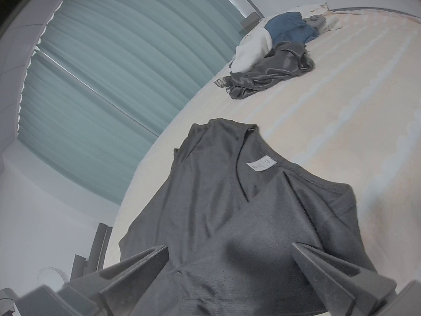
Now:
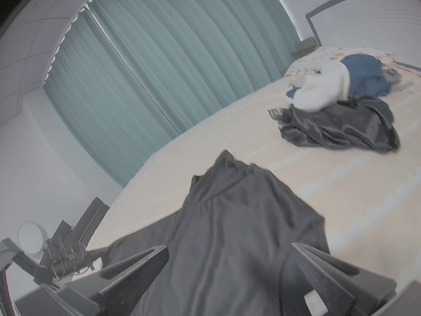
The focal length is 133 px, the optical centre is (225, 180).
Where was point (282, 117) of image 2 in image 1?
[227, 83]
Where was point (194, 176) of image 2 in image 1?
[174, 149]
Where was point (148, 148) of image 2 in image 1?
[133, 159]
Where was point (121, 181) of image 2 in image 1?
[118, 200]
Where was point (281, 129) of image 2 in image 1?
[229, 92]
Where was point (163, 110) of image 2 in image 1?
[137, 120]
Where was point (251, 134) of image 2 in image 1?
[211, 107]
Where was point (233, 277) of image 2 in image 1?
[208, 187]
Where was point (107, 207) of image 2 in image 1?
[112, 226]
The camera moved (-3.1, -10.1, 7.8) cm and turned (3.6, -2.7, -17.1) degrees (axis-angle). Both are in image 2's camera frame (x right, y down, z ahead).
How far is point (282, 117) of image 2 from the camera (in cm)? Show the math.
Match in image 1: (227, 83)
Lens distortion: too large to triangulate
Depth by eye: about 26.1 cm
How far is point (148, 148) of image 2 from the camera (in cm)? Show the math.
Match in image 1: (133, 159)
Lens distortion: too large to triangulate
Depth by eye: about 165.5 cm
